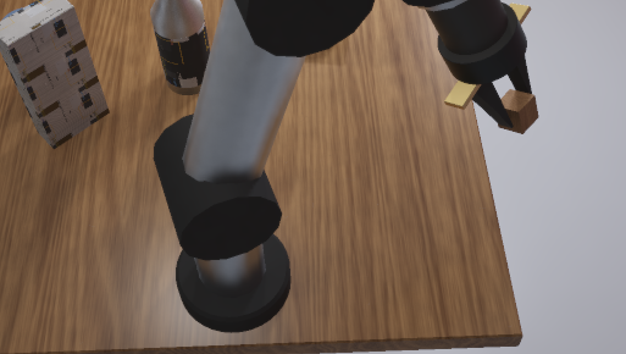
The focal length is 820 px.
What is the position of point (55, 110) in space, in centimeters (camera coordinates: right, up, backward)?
(-32.4, 8.4, -101.9)

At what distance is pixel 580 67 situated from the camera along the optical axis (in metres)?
2.11

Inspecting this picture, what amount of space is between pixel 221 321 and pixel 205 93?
305 mm

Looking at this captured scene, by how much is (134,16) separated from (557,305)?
1057 millimetres

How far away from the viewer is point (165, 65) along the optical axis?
3.532 feet

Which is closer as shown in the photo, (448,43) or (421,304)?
(448,43)

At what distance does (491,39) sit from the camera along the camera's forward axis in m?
0.75

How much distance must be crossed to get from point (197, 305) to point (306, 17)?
1.374 ft

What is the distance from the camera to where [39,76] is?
0.96m

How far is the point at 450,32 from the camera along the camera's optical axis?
2.440 feet

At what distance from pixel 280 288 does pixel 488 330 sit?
0.753 feet

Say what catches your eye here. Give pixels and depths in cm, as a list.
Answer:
- cube (520, 110): 84.6 cm
- box (51, 67): 97.1 cm
- bottle (179, 33): 101.6 cm

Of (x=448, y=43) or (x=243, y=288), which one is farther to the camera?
(x=243, y=288)

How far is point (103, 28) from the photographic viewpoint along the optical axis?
1190 mm

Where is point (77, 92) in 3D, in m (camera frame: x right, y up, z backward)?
(-0.299, 0.108, -1.027)

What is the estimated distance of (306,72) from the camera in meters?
1.13

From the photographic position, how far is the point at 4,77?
1.14 metres
